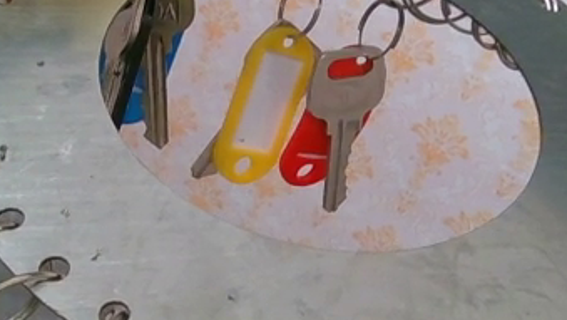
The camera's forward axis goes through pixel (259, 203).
[request] What is the camera-relative position of the red tag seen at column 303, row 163, in cm, with the axes x forward, y right, z up?
[reply] (19.7, 1.3, 1.2)
